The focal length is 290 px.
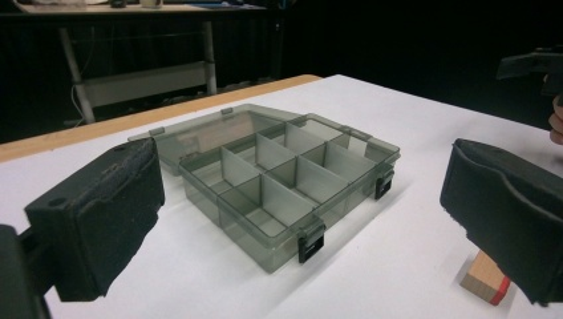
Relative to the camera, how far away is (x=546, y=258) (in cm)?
6.0

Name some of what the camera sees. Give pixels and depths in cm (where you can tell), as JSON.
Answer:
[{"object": "block", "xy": [485, 282], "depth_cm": 20.3}, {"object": "box", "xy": [279, 180]}]

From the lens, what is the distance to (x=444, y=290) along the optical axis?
21.5cm

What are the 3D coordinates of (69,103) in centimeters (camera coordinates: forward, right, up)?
(152.4, -113.0, 30.2)

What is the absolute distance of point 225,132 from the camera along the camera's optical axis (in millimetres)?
402

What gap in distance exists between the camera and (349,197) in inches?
10.47

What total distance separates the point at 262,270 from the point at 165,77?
1787 millimetres

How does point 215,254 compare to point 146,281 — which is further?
point 215,254

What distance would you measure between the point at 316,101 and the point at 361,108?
0.085 metres

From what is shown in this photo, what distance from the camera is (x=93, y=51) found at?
5.264 feet

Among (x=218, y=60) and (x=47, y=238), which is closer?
(x=47, y=238)

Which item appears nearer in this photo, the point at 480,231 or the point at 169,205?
the point at 480,231

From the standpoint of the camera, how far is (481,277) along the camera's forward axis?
20.7cm

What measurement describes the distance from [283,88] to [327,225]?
465 mm

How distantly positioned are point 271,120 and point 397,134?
0.636 feet

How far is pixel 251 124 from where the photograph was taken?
0.431 meters

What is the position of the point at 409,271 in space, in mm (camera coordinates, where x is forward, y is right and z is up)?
(228, 102, -89)

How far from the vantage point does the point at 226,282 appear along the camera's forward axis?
213 millimetres
